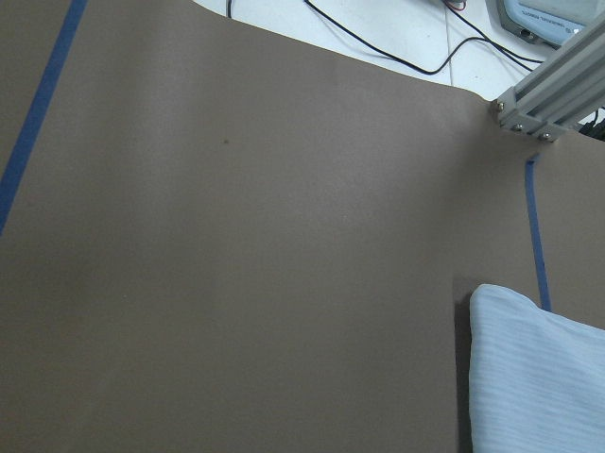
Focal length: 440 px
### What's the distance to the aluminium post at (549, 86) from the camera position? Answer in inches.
14.3in

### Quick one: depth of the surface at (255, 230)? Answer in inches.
11.7in

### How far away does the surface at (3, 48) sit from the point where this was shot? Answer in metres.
0.285m

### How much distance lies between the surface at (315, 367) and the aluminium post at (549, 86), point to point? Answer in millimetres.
298mm

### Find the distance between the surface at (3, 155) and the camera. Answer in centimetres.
26.2cm

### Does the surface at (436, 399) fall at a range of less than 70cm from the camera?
yes

